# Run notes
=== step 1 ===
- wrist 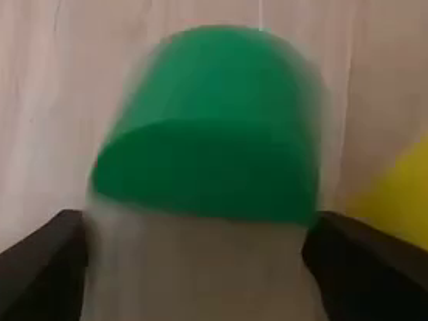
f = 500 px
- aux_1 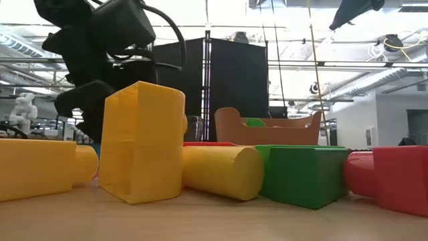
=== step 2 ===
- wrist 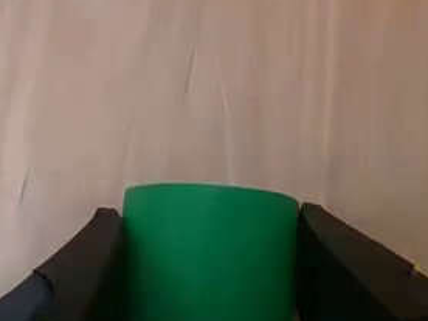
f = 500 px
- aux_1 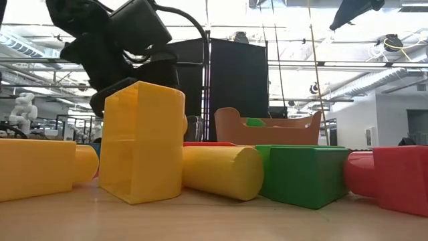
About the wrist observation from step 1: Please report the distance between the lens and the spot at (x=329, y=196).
About 4.3 inches.
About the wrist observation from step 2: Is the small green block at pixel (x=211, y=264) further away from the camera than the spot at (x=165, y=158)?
No.
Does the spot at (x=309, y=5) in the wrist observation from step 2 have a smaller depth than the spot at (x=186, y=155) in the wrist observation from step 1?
No.
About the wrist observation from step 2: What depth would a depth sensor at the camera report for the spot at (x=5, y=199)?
About 4.1 inches.
